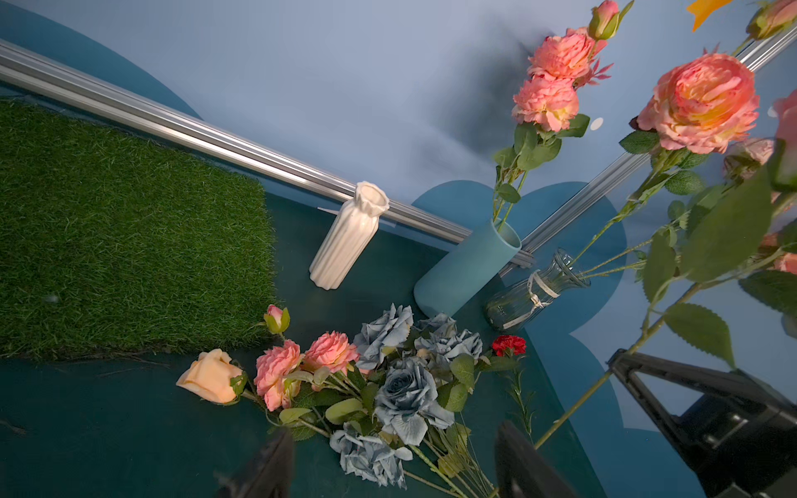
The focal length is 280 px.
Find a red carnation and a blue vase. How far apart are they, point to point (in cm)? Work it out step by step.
Red carnation: pixel (513, 343), depth ≈ 58.7 cm
Blue vase: pixel (460, 274), depth ≈ 49.0 cm
Gap in the image plane ≈ 19.1 cm
Depth gap = 58.7 − 49.0 = 9.7 cm
Distance = √(gap in the image plane² + depth gap²) = √(19.1² + 9.7²) = 21.4 cm
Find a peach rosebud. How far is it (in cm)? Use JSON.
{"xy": [209, 374], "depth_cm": 27.5}
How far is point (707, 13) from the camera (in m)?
0.460
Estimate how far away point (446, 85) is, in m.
0.460
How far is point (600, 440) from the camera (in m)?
0.597
